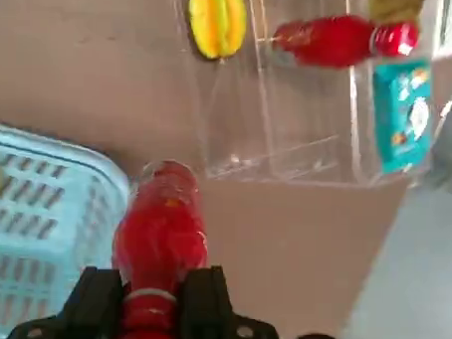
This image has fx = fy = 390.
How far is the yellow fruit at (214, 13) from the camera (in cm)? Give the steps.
Physical size ≈ 7.0 cm
Opposite edges: (189, 16), (245, 10)
Size in the image = sqrt((245 - 189)^2 + (16 - 10)^2) = 56 px
Depth = focal length * physical size / size in the image = 390 * 7.0 / 56 = 48.8 cm
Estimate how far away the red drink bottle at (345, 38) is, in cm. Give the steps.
Physical size ≈ 4.5 cm
Opposite edges: (345, 16), (345, 67)
Size in the image = 67 - 16 = 51 px
Depth = focal length * physical size / size in the image = 390 * 4.5 / 51 = 34.4 cm
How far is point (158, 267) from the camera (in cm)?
14.0
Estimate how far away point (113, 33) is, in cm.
49.6
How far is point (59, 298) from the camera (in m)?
0.475
